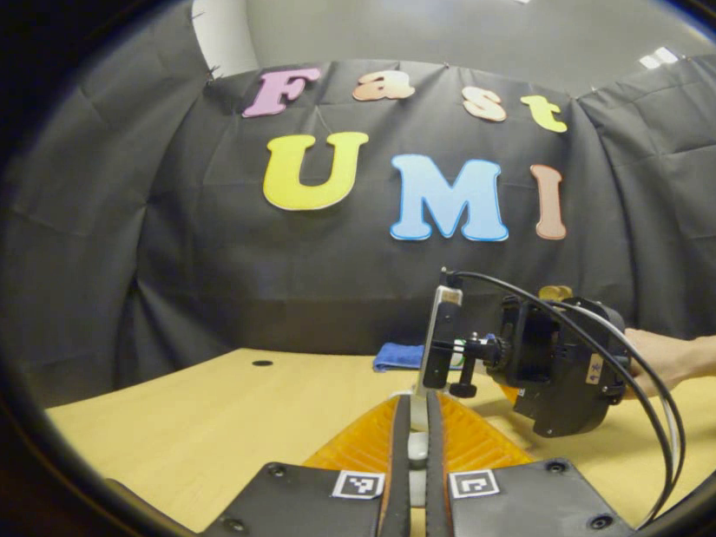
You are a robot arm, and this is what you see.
**For this image, determine the depth of the wooden table near [203, 425]. In inches, please.**
12.0

**Looking at this photo, what's the depth of pixel [252, 461] (inches)?**
9.3

**For this image, determine the depth of the blue cloth near [398, 356]. In inches, please.**
26.9

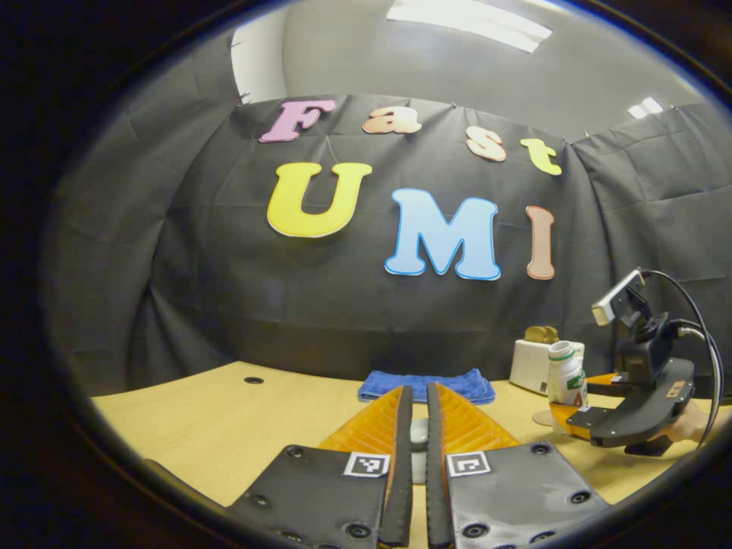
**For this image, determine the depth of pixel [559, 162]. In inches, please.**
31.7

**Looking at this photo, what's the depth of pixel [483, 342] (inches)?**
26.3

**For this image, determine the depth of the round coaster near [541, 418]. In inches, please.**
12.8

